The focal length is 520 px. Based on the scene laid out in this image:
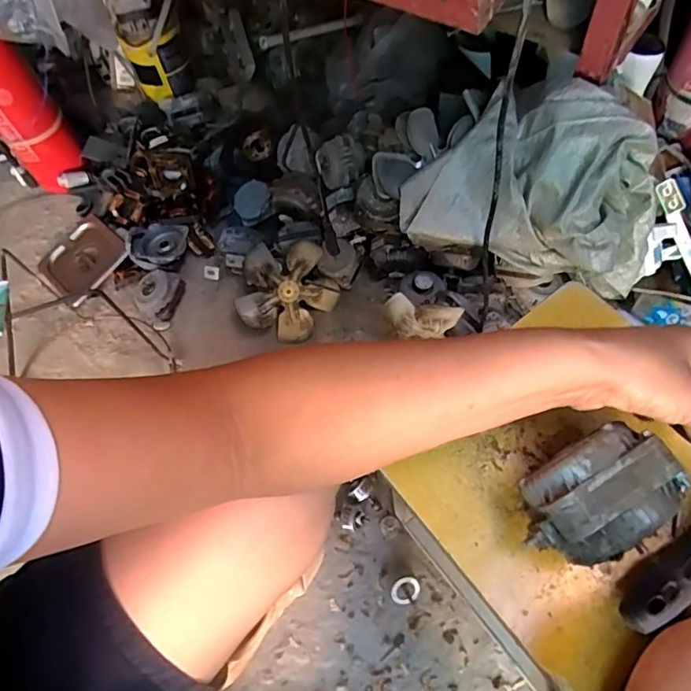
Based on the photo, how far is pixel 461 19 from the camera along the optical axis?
44.7 centimetres

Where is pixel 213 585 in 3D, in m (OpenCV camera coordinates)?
(-0.087, 0.157, 0.343)

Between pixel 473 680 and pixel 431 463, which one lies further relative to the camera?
pixel 473 680

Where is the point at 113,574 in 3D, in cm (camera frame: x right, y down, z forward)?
(-14.6, 14.4, 33.0)

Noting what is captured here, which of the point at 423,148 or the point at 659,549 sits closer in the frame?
the point at 659,549

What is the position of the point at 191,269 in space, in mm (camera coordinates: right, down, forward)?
(-307, -151, 1043)

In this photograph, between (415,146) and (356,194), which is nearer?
(415,146)

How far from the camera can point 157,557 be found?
1.098ft

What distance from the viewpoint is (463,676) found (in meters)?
0.70

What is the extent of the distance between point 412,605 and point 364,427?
55.8 cm

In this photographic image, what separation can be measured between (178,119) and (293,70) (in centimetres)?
27.6

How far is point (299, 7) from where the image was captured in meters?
1.25

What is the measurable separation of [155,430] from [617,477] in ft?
0.84

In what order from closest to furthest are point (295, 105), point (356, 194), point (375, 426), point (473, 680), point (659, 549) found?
point (375, 426) → point (659, 549) → point (473, 680) → point (356, 194) → point (295, 105)

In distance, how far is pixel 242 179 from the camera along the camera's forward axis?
103.3cm

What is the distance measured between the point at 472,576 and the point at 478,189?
21.90 inches

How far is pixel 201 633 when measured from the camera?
34.7 cm

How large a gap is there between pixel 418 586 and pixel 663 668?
0.52 metres

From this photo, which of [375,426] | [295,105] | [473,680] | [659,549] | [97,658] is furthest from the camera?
[295,105]

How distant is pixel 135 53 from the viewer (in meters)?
1.13

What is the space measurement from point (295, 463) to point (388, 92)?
980 mm

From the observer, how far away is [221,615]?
34.9cm

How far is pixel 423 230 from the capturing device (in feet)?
2.52
